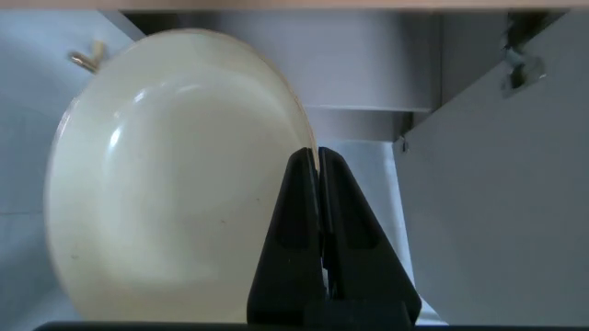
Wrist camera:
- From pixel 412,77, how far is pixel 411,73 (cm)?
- 0.9 centimeters.
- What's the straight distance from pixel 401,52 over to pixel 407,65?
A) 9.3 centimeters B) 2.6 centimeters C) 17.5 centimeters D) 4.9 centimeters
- B
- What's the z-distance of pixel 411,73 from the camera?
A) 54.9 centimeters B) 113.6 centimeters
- A
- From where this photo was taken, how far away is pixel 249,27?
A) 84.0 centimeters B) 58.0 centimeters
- B
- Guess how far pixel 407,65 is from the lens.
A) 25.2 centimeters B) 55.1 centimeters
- B
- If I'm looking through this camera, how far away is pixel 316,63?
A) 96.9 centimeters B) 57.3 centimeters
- B
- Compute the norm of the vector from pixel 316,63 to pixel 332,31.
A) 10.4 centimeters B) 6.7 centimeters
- B
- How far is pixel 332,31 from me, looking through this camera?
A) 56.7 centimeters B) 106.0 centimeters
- A
